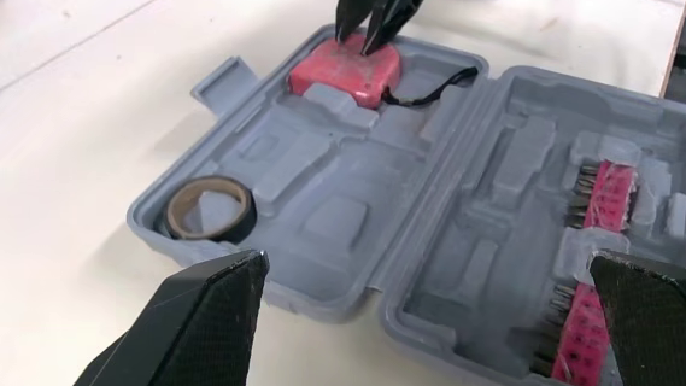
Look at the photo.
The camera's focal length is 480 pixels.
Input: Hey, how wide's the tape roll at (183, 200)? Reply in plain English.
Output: From the image, the width of the tape roll at (183, 200) is estimated at 1.8 in.
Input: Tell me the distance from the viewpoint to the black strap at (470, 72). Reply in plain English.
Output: The black strap at (470, 72) lies at roughly 11.5 in from the camera.
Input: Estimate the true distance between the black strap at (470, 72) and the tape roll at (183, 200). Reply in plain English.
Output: The 3D distance between the black strap at (470, 72) and the tape roll at (183, 200) comes to 7.2 in.
